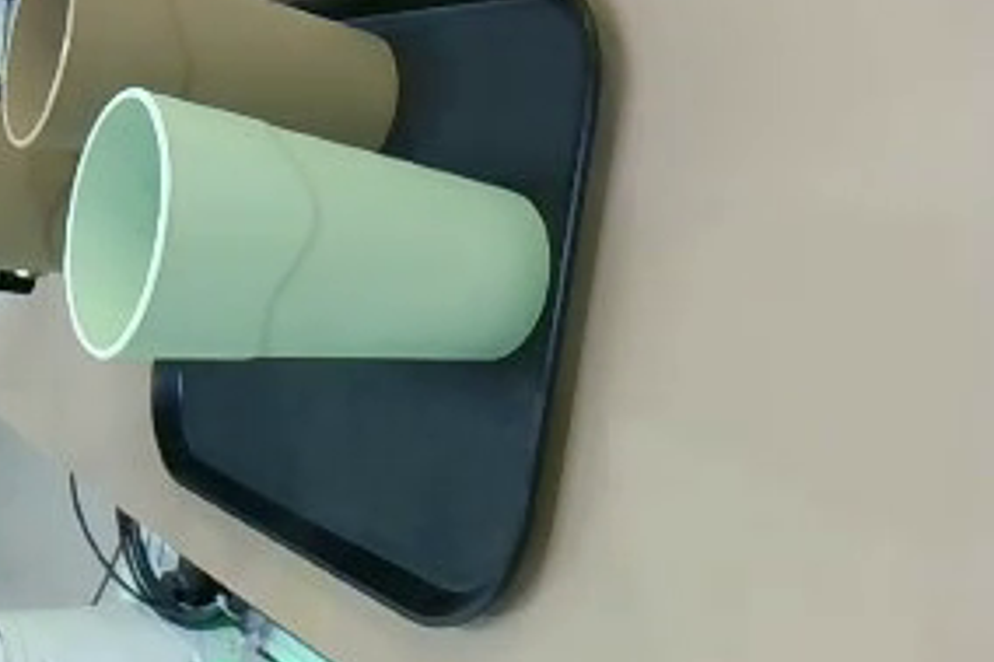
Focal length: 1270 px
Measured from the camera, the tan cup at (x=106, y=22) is forty-six centimetres away.
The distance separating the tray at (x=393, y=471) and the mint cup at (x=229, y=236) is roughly nineteen centimetres.
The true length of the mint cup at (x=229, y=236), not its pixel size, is seventeen centimetres.
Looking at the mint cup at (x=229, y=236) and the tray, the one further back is the tray.
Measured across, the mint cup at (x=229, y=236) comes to seven centimetres.
